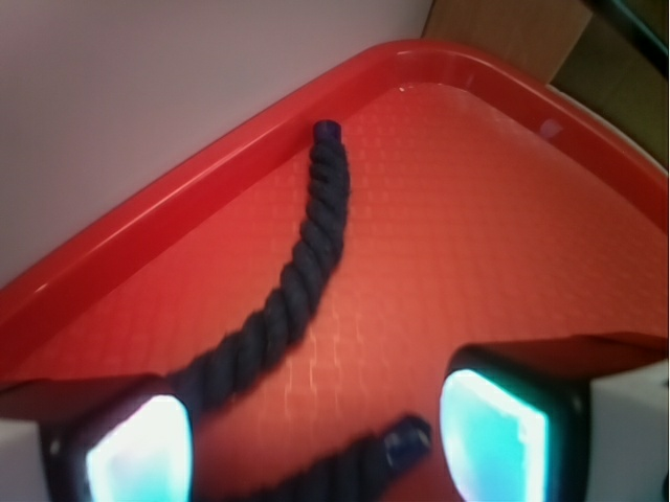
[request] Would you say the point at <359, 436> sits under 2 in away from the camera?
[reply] no
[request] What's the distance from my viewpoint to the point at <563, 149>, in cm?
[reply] 17.4 cm
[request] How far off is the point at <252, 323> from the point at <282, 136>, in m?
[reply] 0.086 m
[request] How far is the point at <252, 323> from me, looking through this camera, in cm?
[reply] 12.9 cm
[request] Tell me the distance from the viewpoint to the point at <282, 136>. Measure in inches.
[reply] 6.2 in
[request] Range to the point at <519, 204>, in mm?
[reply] 161 mm
